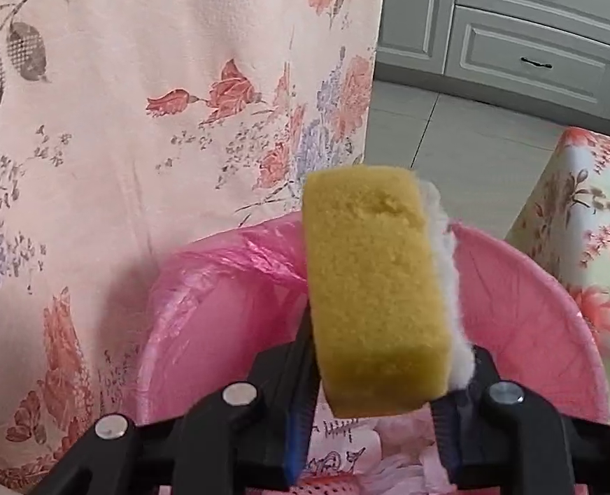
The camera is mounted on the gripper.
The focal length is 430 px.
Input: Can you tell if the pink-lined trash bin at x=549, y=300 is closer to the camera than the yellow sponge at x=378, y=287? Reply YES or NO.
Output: NO
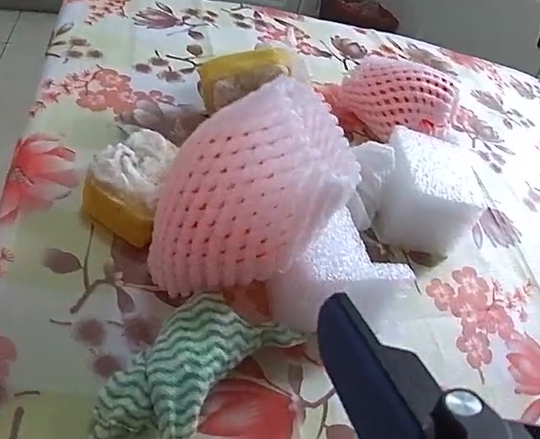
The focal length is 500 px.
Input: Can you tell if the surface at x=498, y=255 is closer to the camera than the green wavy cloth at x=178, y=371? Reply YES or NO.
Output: NO
